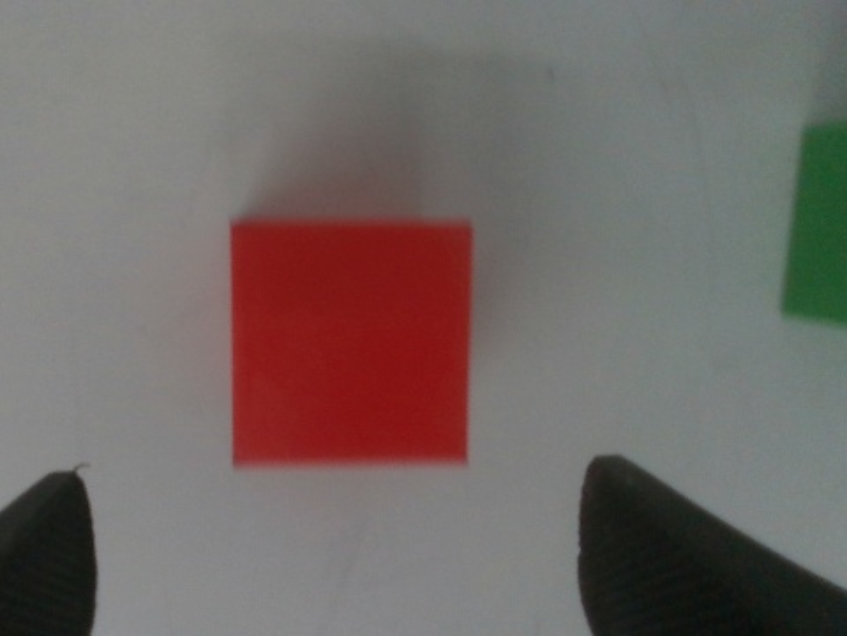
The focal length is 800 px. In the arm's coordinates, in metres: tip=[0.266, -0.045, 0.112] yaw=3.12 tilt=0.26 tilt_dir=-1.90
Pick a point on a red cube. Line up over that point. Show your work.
Red cube: at (352, 341)
Spot straight below the gripper: (318, 432)
Gap right in the image ≈ 0.008 m
Gap up in the image ≈ 0.018 m
Image right, in the arm's axes = (cos(yaw), sin(yaw)) = (cos(3.12), sin(3.12)) = (-1.000, 0.022)
Image up, in the arm's axes = (-sin(yaw), cos(yaw)) = (-0.022, -1.000)
Move = gap right * image right + gap up * image up = 0.008 * (-1.000, 0.022) + 0.018 * (-0.022, -1.000) = (-0.008, -0.018) m
Goal = tip + move = (0.266, -0.045) + (-0.008, -0.018) = (0.258, -0.063) m
Length of the move = sqrt((-0.008)^2 + (-0.018)^2) = 0.01970 m
Lined up already (within 0.02 m)? 0.01970 < 0.02, so yes
